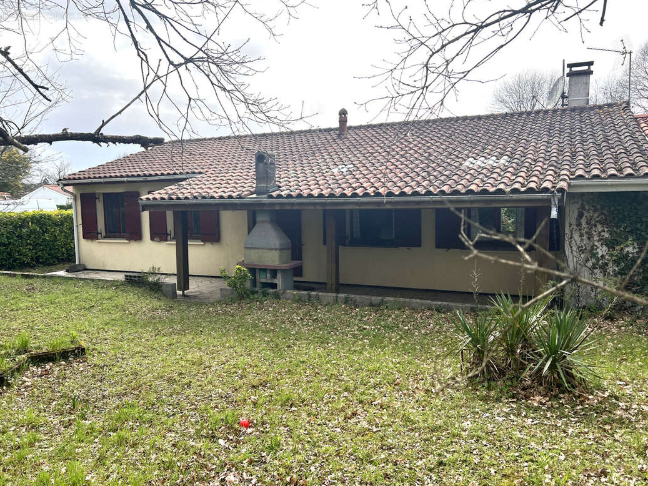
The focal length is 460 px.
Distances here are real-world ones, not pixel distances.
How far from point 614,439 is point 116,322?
8.03m

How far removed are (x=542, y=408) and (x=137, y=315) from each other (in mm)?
7598

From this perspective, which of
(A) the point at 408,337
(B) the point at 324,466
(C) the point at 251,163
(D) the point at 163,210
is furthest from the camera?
(C) the point at 251,163

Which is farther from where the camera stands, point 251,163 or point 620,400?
point 251,163

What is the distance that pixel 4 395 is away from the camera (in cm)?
527

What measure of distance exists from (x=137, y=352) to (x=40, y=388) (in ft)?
4.82

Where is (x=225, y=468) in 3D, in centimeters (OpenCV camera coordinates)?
(-81, 186, 376)

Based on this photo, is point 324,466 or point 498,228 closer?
point 324,466

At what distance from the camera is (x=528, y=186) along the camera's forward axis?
7.50 meters

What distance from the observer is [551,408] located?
4508mm

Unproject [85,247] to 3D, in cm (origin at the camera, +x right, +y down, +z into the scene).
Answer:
(-783, 15, 1497)

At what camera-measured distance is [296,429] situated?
4.31 m

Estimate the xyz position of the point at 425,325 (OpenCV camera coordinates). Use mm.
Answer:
(1769, 1447, 7969)

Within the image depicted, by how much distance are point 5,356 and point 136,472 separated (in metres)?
3.94

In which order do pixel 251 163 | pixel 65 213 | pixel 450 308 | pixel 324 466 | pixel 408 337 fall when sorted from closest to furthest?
pixel 324 466
pixel 408 337
pixel 450 308
pixel 251 163
pixel 65 213

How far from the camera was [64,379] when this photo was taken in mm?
5793

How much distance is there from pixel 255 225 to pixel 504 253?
223 inches

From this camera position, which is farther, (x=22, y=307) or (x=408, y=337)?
(x=22, y=307)

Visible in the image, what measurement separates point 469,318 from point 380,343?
2002 mm

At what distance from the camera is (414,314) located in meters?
8.68

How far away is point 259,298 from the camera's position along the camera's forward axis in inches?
395

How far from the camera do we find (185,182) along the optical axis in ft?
38.6

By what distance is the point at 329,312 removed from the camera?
9.06 m
